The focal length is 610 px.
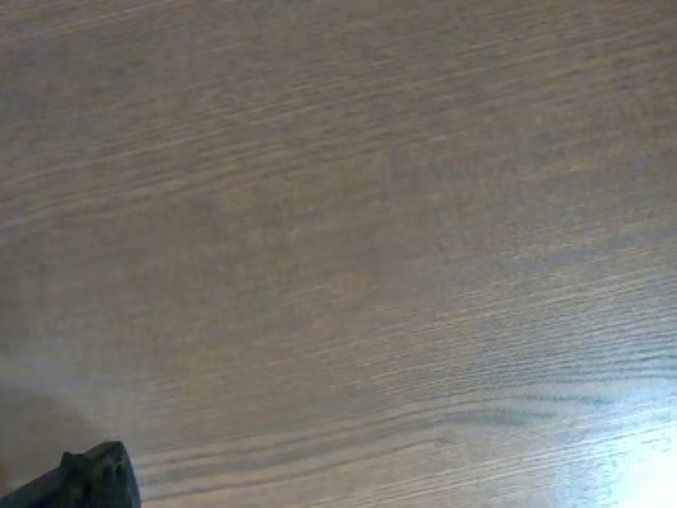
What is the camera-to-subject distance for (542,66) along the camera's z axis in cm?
31.9

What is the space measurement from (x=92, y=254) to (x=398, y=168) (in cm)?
18.0

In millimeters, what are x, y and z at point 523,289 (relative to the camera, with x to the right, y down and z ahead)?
(104, 20, 328)

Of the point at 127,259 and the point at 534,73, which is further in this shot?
the point at 127,259

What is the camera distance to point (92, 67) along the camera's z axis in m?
0.355

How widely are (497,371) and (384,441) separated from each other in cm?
7.6

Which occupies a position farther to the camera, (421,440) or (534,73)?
(421,440)

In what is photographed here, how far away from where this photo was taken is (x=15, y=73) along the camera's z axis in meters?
0.362

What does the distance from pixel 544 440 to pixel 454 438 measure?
5.1 cm

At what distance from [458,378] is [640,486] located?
0.123 meters

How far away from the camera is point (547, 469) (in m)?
0.332

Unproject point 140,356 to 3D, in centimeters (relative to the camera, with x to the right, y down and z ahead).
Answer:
(-11.1, 5.8, 36.2)

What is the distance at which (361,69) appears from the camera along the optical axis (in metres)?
0.334

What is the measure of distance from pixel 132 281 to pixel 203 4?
159 mm

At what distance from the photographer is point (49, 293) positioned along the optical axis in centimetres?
36.7

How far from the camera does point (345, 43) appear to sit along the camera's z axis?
33.4 centimetres

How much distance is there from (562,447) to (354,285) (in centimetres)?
15.1

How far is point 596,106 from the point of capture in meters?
0.316

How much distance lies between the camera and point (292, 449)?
353 millimetres

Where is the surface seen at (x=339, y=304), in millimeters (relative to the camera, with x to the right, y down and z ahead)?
(2, 28, 344)
